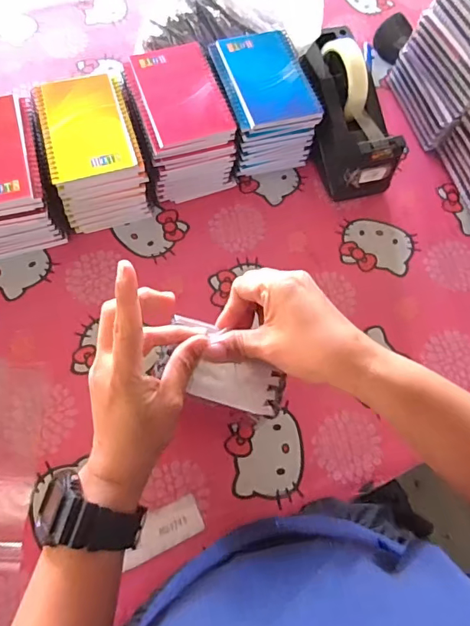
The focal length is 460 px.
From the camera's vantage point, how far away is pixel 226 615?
10.79 inches

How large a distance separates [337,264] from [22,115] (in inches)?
15.08

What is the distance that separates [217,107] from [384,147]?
18.7 cm

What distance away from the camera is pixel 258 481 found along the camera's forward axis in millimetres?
463

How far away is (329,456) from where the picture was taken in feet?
1.568

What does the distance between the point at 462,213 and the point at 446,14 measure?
0.238 meters

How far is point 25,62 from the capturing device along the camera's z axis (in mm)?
584

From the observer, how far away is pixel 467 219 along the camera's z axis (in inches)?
22.60

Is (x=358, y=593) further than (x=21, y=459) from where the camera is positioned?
No

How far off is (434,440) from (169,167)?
0.351 metres

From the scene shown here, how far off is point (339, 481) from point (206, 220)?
0.995ft

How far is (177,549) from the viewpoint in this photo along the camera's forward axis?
0.439 metres

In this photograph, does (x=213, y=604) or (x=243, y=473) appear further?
(x=243, y=473)

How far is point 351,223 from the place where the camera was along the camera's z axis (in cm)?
55.9

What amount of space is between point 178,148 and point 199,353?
22.6 centimetres

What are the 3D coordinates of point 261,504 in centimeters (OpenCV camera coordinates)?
(2.3, 17.0, 45.7)

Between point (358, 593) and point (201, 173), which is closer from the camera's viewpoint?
point (358, 593)

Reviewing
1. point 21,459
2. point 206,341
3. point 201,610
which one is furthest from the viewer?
point 21,459

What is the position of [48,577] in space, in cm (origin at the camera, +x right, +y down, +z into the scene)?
(-11.2, 15.4, 29.7)

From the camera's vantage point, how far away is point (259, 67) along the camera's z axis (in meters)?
0.486

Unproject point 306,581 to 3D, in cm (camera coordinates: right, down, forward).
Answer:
(3.9, 14.8, 29.0)

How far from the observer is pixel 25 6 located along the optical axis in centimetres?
61.3

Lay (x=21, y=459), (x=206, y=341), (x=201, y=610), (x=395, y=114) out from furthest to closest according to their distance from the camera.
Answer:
(x=395, y=114), (x=21, y=459), (x=206, y=341), (x=201, y=610)
